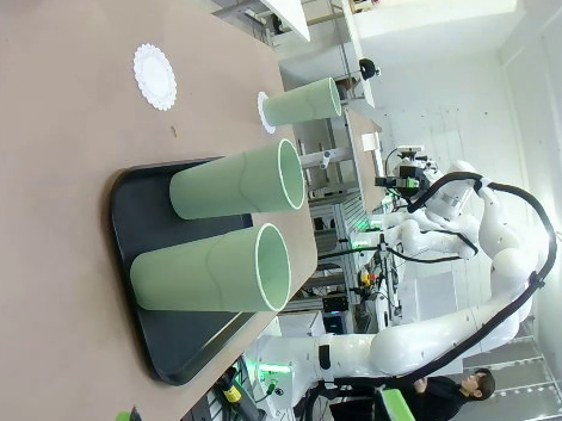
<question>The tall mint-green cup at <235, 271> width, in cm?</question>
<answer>7 cm</answer>
